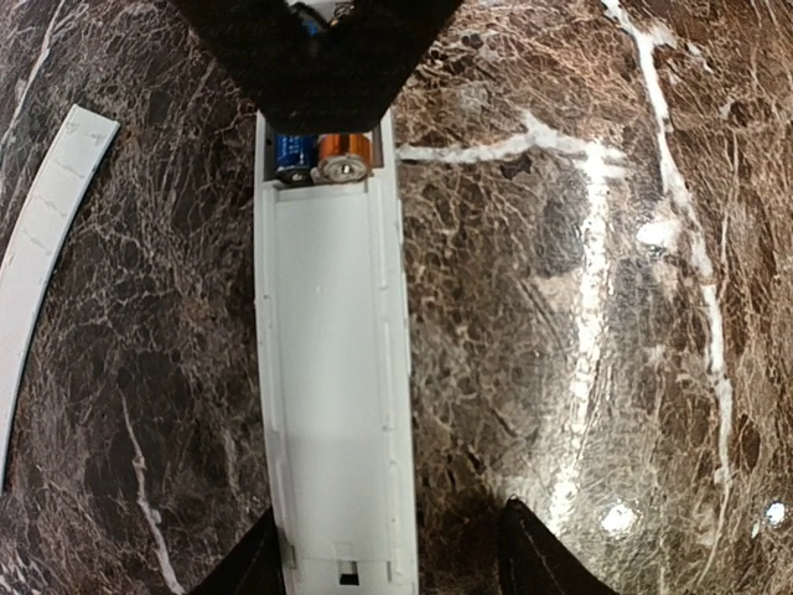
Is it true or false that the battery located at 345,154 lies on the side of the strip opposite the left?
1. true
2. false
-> 1
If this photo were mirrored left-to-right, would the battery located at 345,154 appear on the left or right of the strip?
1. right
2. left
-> 2
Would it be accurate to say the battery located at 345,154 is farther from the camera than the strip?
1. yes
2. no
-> 2
